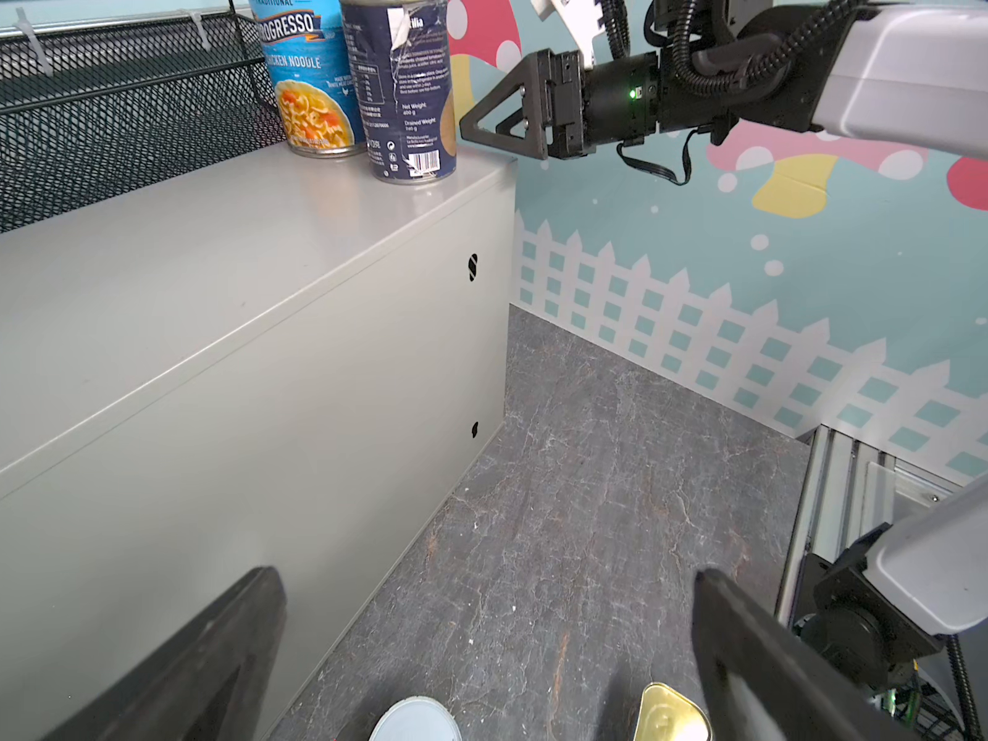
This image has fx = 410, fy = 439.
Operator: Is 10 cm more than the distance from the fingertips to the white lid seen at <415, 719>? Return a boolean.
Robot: false
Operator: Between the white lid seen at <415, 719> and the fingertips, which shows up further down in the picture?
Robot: the white lid seen at <415, 719>
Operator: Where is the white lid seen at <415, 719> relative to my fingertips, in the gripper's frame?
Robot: 5.1 cm left, then 29.6 cm down, then 11.1 cm forward
